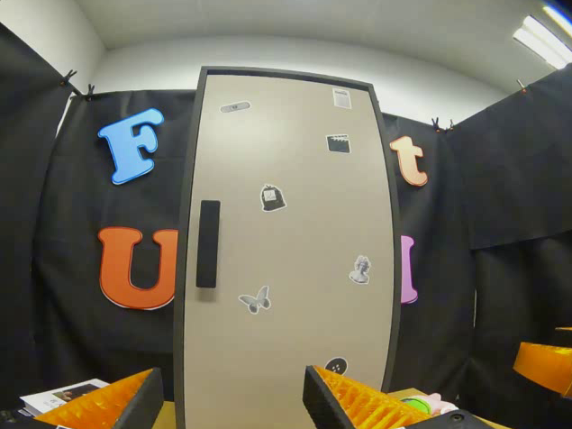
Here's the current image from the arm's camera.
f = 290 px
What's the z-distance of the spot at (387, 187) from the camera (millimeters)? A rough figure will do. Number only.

529

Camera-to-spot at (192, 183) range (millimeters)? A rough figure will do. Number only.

463

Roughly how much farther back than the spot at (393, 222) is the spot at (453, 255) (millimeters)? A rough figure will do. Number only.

573

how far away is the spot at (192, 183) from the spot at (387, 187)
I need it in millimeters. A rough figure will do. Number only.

357

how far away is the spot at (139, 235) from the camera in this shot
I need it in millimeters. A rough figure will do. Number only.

835

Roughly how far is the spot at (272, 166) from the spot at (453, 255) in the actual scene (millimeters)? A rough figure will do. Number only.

991

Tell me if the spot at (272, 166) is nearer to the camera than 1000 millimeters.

yes

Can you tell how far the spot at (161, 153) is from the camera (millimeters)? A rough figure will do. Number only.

971

